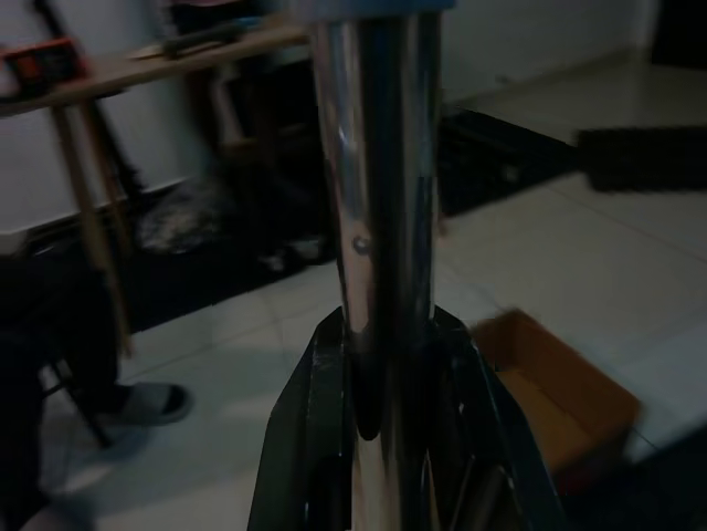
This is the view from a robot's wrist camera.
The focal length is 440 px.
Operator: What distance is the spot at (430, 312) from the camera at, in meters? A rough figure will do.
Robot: It's about 0.08m away.
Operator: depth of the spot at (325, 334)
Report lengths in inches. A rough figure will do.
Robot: 4in or so.
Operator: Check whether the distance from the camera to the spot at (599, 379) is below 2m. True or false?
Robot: true
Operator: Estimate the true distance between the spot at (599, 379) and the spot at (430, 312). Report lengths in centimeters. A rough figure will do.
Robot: They're about 80cm apart.
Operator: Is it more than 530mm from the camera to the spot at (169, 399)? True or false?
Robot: true
